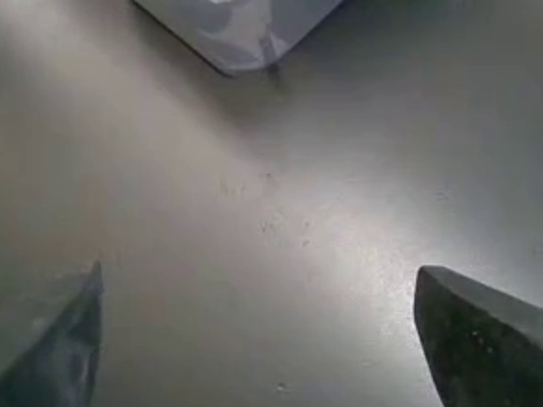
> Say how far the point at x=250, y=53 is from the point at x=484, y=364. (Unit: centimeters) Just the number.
21.4
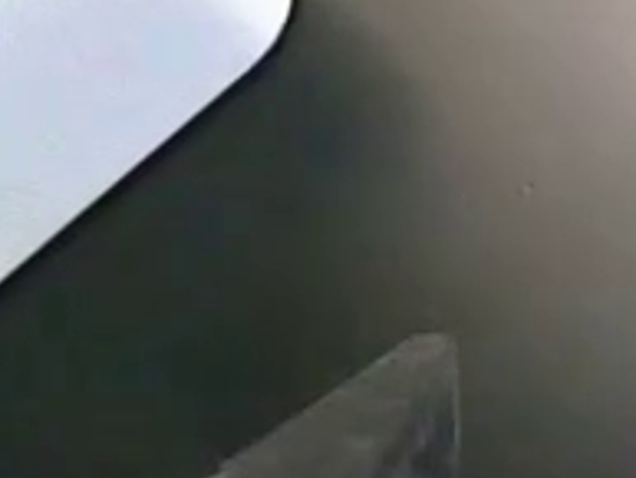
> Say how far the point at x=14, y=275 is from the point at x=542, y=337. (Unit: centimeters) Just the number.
14.3
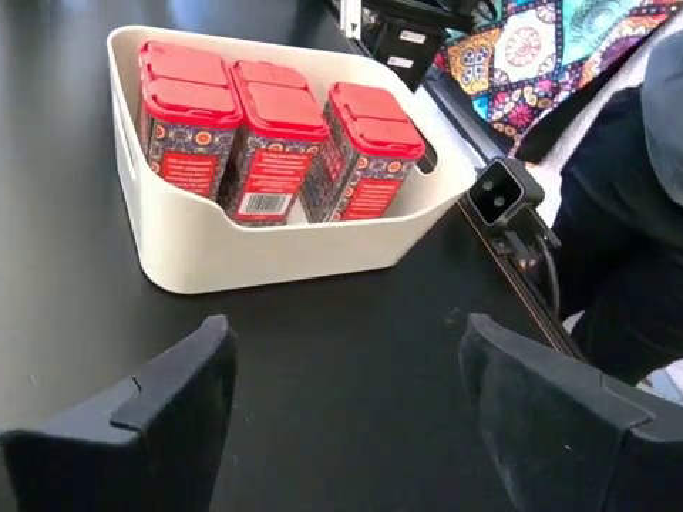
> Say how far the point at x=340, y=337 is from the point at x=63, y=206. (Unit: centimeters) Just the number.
18.2
